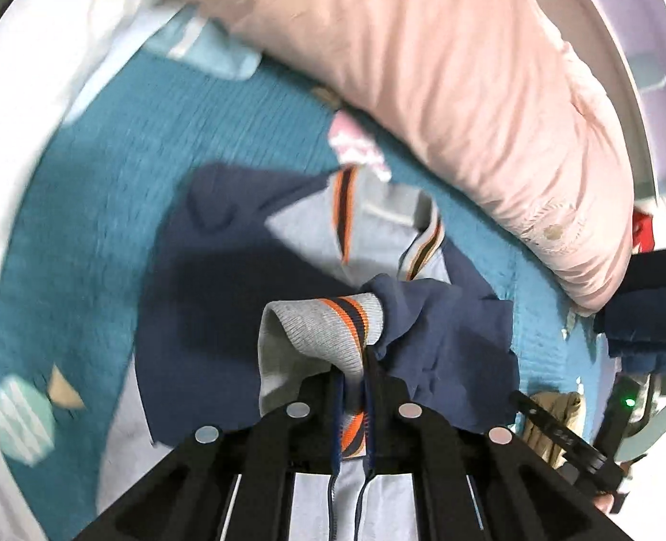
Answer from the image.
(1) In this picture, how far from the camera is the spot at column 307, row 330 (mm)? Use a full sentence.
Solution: Measured from the camera, the spot at column 307, row 330 is 103 millimetres away.
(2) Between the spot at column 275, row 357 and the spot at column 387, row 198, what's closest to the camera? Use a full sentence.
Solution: Comparing the spot at column 275, row 357 and the spot at column 387, row 198, the smaller distance from the camera belongs to the spot at column 275, row 357.
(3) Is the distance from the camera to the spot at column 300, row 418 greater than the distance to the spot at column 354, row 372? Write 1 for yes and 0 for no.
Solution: 0
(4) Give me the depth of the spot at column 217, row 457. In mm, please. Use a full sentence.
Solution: The camera sees the spot at column 217, row 457 at a depth of 61 millimetres.
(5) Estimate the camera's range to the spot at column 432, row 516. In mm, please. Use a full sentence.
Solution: The distance between the lens and the spot at column 432, row 516 is 42 millimetres.
